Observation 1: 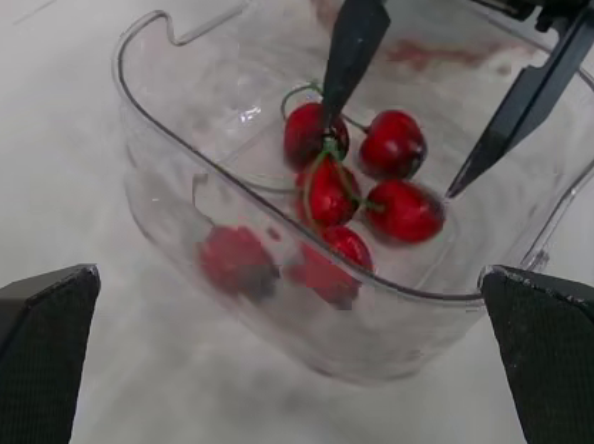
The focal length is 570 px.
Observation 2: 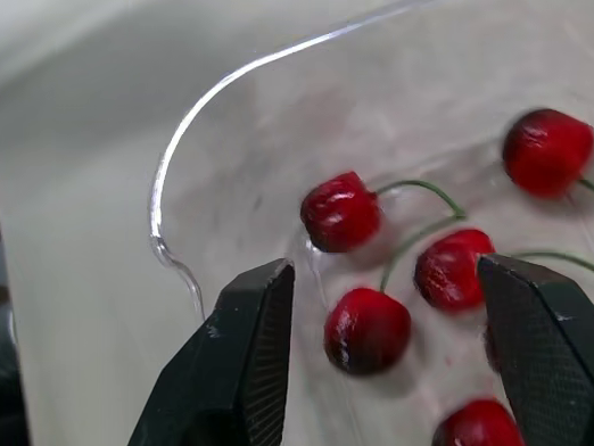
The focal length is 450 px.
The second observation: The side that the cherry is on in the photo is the right.
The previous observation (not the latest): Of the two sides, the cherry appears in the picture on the right.
